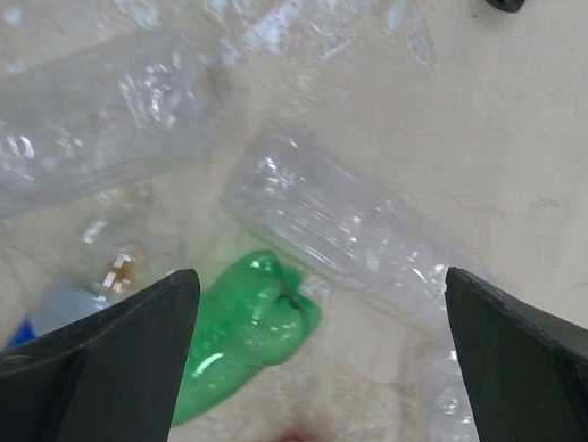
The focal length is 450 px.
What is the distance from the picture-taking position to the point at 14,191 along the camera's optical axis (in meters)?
0.259

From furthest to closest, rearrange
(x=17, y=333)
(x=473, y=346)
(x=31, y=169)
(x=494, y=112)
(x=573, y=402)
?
(x=494, y=112) > (x=31, y=169) > (x=17, y=333) > (x=473, y=346) > (x=573, y=402)

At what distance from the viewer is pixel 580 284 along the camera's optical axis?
319 mm

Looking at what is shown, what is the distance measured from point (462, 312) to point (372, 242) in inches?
6.43

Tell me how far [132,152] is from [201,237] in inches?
2.48

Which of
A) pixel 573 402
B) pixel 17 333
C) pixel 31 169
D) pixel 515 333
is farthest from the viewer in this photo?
pixel 31 169

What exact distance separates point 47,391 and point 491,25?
0.945ft

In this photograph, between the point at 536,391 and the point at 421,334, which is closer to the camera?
the point at 536,391

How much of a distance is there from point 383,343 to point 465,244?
0.090m

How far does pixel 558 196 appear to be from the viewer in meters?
0.298

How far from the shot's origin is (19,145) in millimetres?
253

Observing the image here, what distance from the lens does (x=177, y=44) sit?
249mm

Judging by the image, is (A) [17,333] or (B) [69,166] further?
(B) [69,166]

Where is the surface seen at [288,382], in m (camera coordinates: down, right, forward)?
(0.112, -0.004, 0.312)

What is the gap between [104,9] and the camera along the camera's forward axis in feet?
0.789

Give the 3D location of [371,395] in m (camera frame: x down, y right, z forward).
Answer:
(0.128, 0.057, 0.323)

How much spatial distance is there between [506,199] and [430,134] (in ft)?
0.239

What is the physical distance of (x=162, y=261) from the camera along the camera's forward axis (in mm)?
279

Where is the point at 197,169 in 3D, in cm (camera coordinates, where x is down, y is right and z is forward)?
(-3.0, -5.6, 26.7)

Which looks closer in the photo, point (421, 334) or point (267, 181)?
point (267, 181)

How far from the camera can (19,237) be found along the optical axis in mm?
266

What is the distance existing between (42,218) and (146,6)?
13.2 centimetres

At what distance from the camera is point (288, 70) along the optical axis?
0.258 meters
